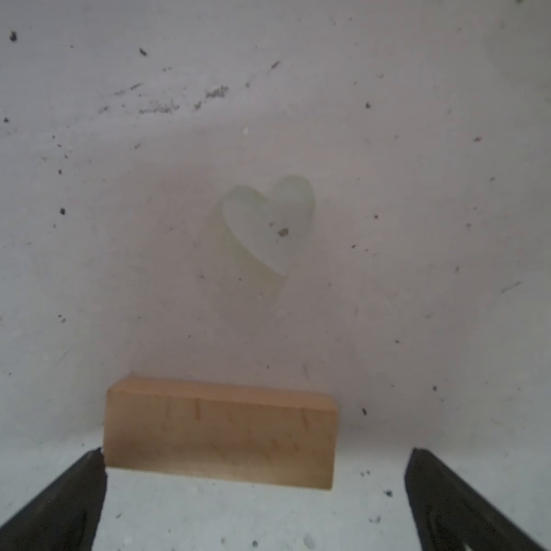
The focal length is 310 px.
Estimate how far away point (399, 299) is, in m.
0.110
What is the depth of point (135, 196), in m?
0.114
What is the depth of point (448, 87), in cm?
10.9
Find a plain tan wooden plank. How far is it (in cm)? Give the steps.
Position in the image: (180, 427)
Opposite edges: (105, 420), (335, 442)
Size in pixels = sqrt((335 - 105)**2 + (442 - 420)**2) = 231 px
True size ~ 7.5 cm
Depth = focal length * true size / size in pixels = 310 * 7.5 / 231 = 10.1 cm
